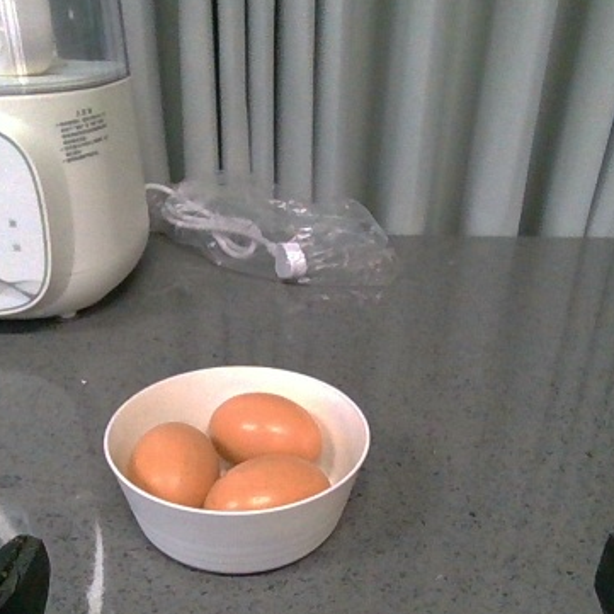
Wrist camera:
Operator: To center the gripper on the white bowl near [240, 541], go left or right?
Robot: Left, that's it.
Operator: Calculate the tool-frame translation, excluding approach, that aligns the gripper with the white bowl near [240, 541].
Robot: Shift 0.6 in to the left and 4.5 in down.
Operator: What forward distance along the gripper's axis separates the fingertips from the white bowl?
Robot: It's 5.2 in.
